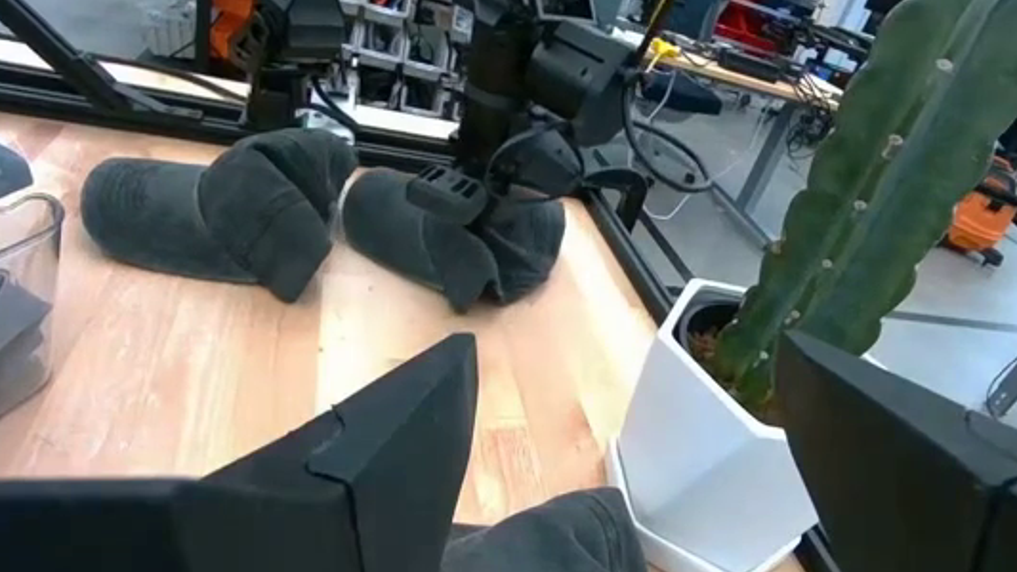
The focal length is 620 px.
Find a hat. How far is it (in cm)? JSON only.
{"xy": [222, 222], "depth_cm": 45.1}
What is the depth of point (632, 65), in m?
0.421
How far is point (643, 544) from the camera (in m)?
0.356
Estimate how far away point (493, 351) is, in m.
0.484
